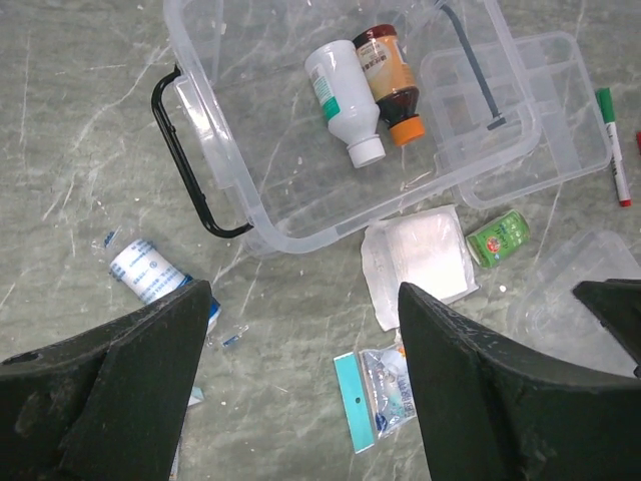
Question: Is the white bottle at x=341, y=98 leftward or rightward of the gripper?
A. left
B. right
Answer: B. right

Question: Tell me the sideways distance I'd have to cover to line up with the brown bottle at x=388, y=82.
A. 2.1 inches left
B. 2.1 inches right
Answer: B. 2.1 inches right

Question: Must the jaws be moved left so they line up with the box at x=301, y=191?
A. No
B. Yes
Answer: B. Yes

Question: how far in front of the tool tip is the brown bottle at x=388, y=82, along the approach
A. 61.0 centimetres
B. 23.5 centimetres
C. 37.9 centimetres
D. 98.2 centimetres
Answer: B. 23.5 centimetres

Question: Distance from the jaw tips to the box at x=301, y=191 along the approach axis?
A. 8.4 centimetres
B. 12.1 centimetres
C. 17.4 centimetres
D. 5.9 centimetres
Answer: C. 17.4 centimetres

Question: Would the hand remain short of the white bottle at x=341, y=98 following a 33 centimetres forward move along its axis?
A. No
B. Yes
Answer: A. No

